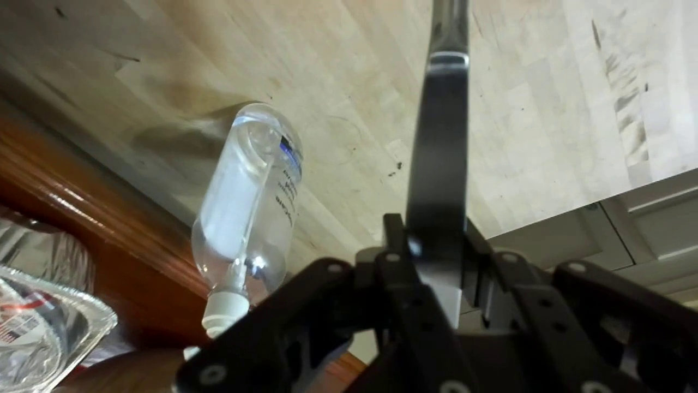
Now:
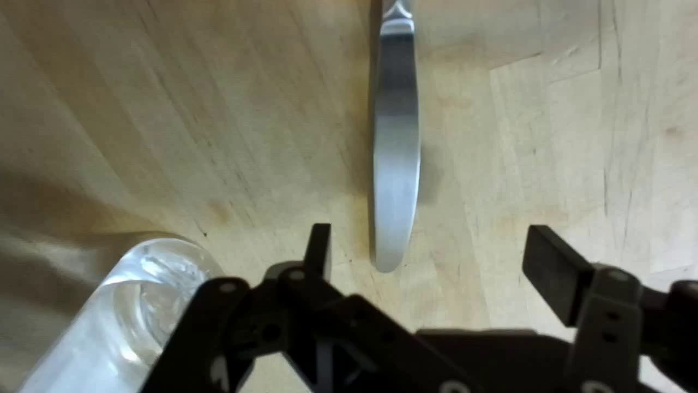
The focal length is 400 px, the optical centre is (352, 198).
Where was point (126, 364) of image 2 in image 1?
[250, 172]
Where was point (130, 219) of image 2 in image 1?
[233, 97]
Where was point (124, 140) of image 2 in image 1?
[221, 54]
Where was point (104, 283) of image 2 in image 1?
[233, 126]
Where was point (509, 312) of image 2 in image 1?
hidden
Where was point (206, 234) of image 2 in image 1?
[271, 98]
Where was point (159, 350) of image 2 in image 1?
[264, 163]
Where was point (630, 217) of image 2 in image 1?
[497, 35]
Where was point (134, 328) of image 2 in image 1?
[250, 153]
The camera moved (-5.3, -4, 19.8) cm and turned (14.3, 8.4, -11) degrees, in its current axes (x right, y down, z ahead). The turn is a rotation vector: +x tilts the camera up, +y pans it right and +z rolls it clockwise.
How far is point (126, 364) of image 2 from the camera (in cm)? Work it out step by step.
In image 1: (250, 172)
Lens distortion: small
Corrected for the turn = (250, 172) rotated by (-14.3, -8.4, 11) degrees = (181, 247)
Parallax in y = 247 - 364 = -117 px
Pixels from centre = 247 - 198 = 49 px
Depth = (focal length × move down - pixels from centre × move ahead) / parallax = (400 × (-4) - 49 × 19.8) / (-117) = (-1600 - 970.2) / (-117) = -2570.2 / (-117) = 22.0 cm
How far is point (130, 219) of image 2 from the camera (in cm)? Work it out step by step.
In image 1: (233, 97)
Lens distortion: small
Corrected for the turn = (233, 97) rotated by (-14.3, -8.4, 11) degrees = (185, 169)
Parallax in x = 185 - 130 = 55 px
Pixels from centre = 185 - 352 = -167 px
Depth = (focal length × move right - pixels from centre × move ahead) / parallax = (400 × (-5.3) - (-167) × 19.8) / 55 = (-2120 - (-3306.6)) / 55 = 1186.6 / 55 = 21.6 cm
